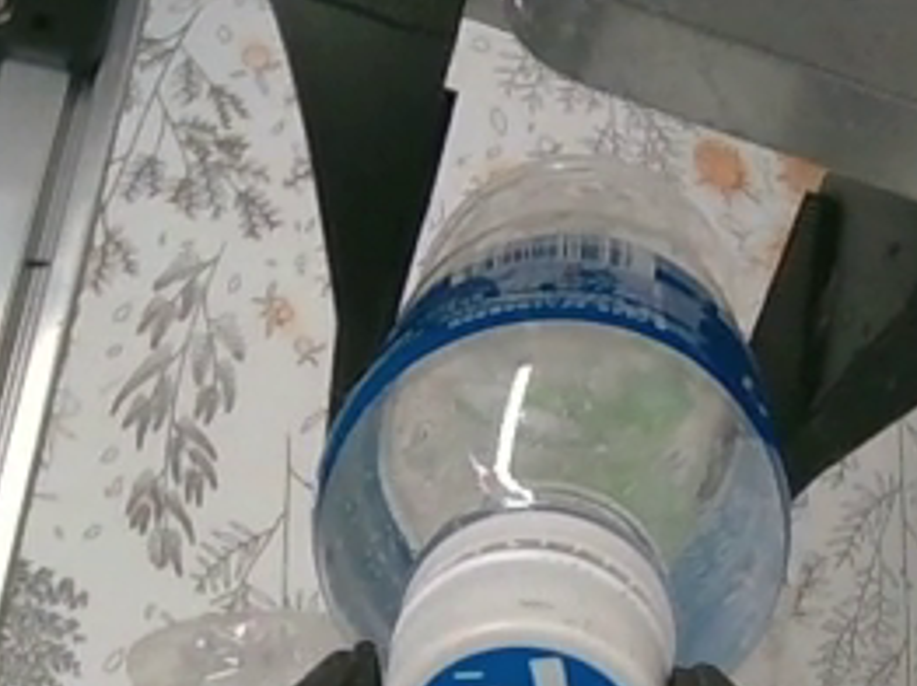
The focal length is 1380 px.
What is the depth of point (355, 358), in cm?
21.7
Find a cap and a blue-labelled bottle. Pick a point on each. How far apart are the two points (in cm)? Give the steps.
Cap: at (533, 652), depth ≈ 13.4 cm
Blue-labelled bottle: at (554, 523), depth ≈ 15.1 cm
Difference across the image ≈ 1.3 cm
Depth difference = 15.1 − 13.4 = 1.7 cm
Distance = √(difference across the image² + depth difference²) = √(1.3² + 1.7²) = 2.1 cm
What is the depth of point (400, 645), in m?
0.144
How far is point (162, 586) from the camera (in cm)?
41.5
